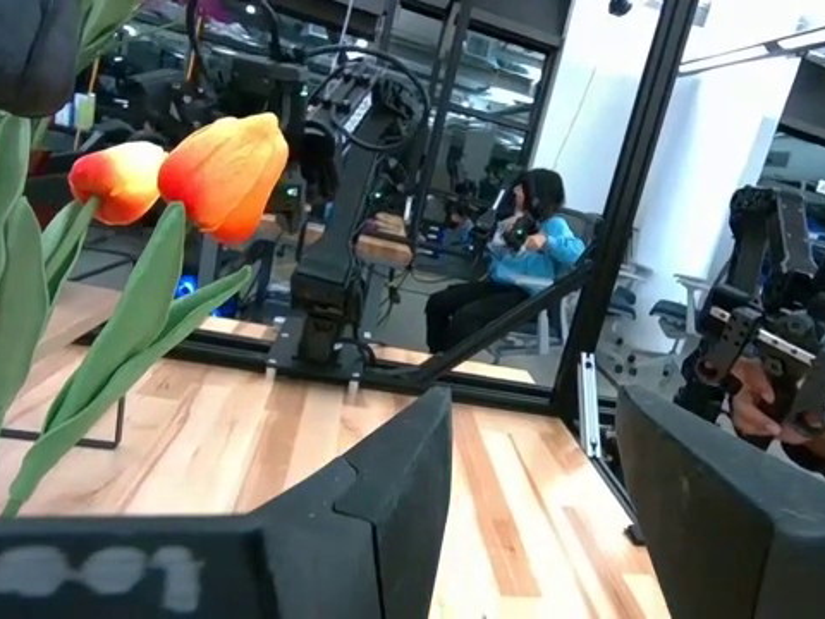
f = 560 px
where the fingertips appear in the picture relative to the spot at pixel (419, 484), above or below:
above
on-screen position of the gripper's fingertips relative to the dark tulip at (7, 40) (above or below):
below
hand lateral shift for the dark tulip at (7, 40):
left by 148 mm
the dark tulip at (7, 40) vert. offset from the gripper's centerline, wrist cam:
up by 75 mm
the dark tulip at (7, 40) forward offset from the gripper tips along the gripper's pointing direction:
77 mm
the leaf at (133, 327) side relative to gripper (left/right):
left
